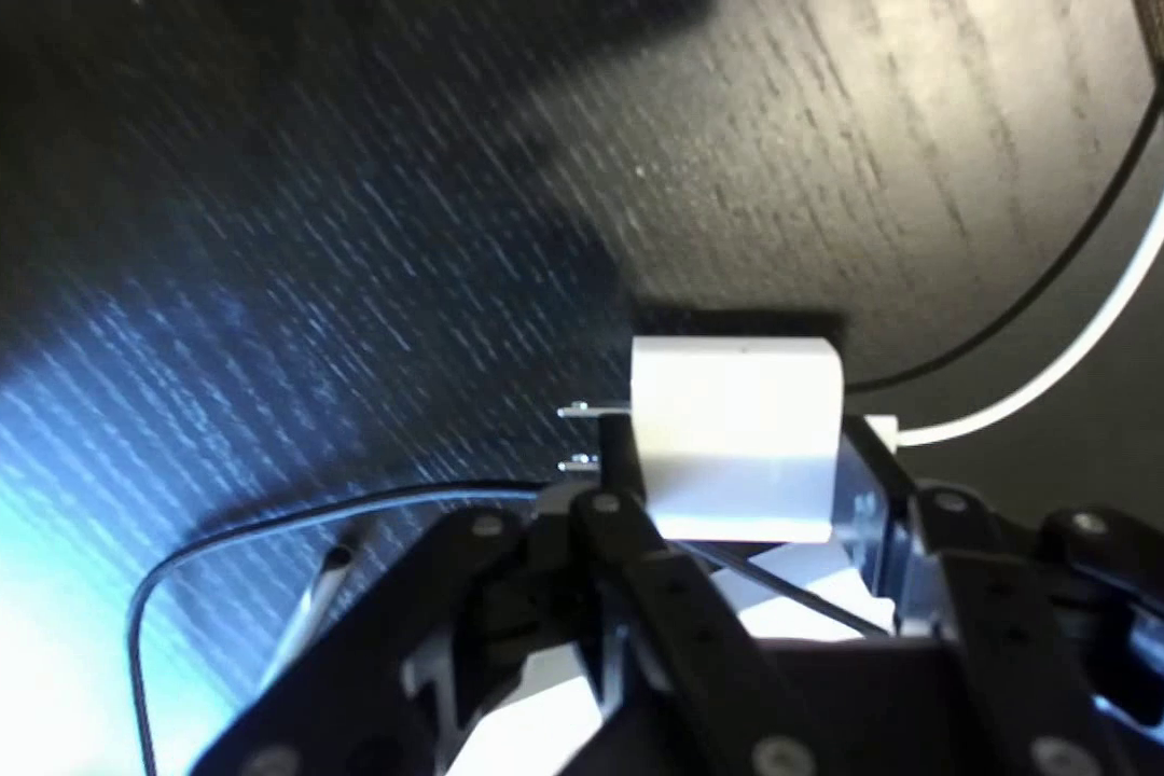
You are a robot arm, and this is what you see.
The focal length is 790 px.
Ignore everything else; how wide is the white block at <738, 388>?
41 mm
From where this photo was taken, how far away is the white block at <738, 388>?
158 mm
